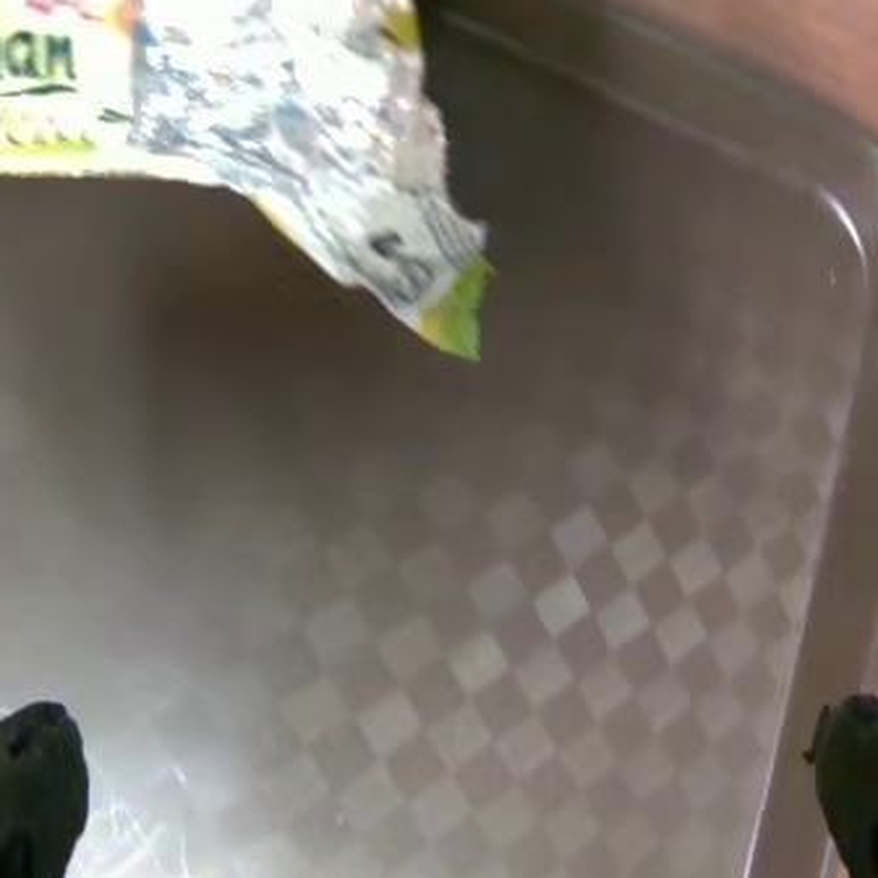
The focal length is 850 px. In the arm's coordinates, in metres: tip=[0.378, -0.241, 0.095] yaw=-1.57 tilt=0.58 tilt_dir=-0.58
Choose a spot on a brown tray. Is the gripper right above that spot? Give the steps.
Brown tray: pixel (651, 497)
Where the gripper would land: (287, 603)
Gap right in the picture ~ 0.092 m
Gap up in the picture ~ 0.024 m
Picture right, in the arm's axes = (cos(yaw), sin(yaw)) = (cos(-1.57), sin(-1.57)) = (0.001, -1.000)
Picture up, in the arm's axes = (-sin(yaw), cos(yaw)) = (1.000, 0.001)
Move = gap right * picture right + gap up * picture up = 0.092 * (0.001, -1.000) + 0.024 * (1.000, 0.001) = (0.024, -0.092) m
Target = tip + move = (0.378, -0.241) + (0.024, -0.092) = (0.402, -0.333) m
Length of the move = sqrt(0.024**2 + (-0.092)**2) = 0.095 m
Lined up (within 0.02 m)? 0.095 >= 0.02, so no
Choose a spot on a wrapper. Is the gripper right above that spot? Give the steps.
Wrapper: pixel (126, 79)
Where the gripper would land: (287, 603)
Gap right in the picture ~ -0.036 m
Gap up in the picture ~ 0.109 m
Picture right, in the arm's axes = (cos(yaw), sin(yaw)) = (cos(-1.57), sin(-1.57)) = (0.001, -1.000)
Picture up, in the arm's axes = (-sin(yaw), cos(yaw)) = (1.000, 0.001)
Move = gap right * picture right + gap up * picture up = -0.036 * (0.001, -1.000) + 0.109 * (1.000, 0.001) = (0.109, 0.036) m
Target = tip + move = (0.378, -0.241) + (0.109, 0.036) = (0.487, -0.205) m
Length of the move = sqrt(0.109**2 + 0.036**2) = 0.115 m
Lined up (within 0.02 m)? 0.115 >= 0.02, so no
